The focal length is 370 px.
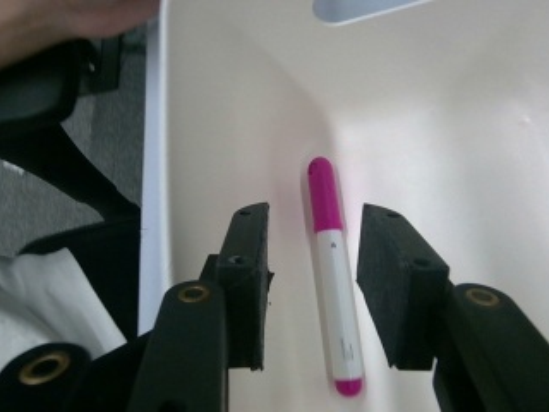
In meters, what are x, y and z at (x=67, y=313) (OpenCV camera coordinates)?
(-0.191, 0.099, 0.343)

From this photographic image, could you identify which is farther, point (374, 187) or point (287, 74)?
point (374, 187)

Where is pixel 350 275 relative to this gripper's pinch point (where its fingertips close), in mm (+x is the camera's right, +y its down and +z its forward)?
(33, 30, 97)

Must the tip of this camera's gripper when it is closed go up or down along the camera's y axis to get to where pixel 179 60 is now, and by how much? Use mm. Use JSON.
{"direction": "up", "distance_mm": 54}

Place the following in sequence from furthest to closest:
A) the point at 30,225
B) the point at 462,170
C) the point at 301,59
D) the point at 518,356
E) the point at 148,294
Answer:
the point at 30,225
the point at 148,294
the point at 462,170
the point at 301,59
the point at 518,356

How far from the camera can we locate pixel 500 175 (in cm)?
20.7

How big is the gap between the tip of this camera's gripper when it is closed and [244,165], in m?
0.058

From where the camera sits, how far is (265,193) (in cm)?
17.9

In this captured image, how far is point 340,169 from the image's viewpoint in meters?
0.232

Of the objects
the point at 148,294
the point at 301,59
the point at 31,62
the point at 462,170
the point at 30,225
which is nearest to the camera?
the point at 301,59

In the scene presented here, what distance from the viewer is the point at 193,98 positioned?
122mm

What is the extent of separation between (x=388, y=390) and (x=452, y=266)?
0.074 meters

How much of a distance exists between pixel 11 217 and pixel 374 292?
1337 millimetres

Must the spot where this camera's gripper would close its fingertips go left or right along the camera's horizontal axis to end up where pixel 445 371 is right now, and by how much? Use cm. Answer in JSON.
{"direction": "right", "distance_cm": 2.2}

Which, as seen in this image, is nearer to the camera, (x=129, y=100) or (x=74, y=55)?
(x=74, y=55)

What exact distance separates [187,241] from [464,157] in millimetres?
180

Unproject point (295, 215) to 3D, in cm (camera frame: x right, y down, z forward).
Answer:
(1.2, 0.5, 21.2)

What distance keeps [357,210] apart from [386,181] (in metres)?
0.025

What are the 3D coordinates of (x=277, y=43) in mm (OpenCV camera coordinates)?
(1, -76, 174)

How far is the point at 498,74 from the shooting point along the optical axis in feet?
0.664

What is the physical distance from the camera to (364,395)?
0.195m

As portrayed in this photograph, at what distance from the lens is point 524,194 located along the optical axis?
20.1 cm

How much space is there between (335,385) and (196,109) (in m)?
0.157

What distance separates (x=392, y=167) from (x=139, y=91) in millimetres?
1122

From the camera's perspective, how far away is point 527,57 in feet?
0.623

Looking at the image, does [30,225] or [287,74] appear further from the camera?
[30,225]

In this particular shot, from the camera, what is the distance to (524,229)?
19.7 cm
